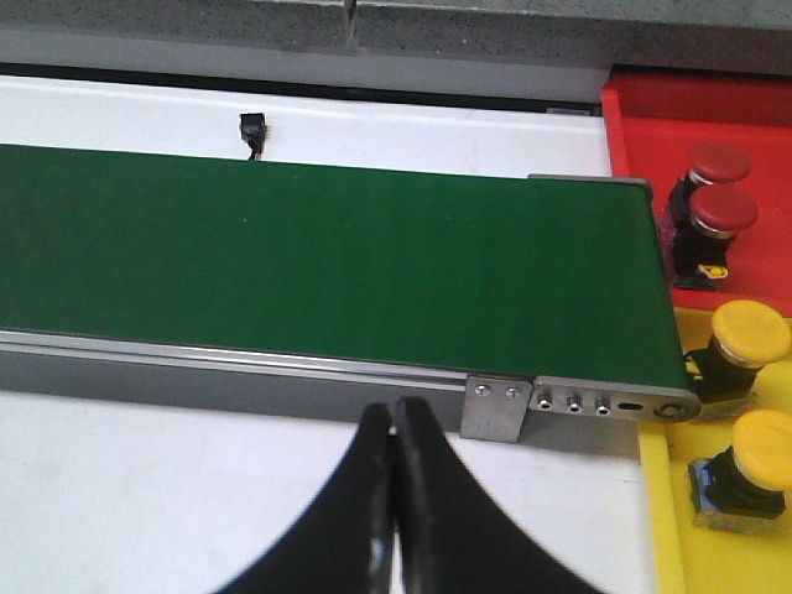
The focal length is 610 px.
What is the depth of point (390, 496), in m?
0.08
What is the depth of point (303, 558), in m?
0.07
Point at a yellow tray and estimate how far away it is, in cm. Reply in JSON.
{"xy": [697, 559], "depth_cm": 31.0}
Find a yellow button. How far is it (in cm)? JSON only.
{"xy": [751, 331], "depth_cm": 30.9}
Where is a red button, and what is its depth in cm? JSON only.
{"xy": [719, 161], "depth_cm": 38.7}
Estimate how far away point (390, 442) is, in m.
0.10
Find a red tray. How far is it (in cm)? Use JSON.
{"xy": [658, 114], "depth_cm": 53.6}
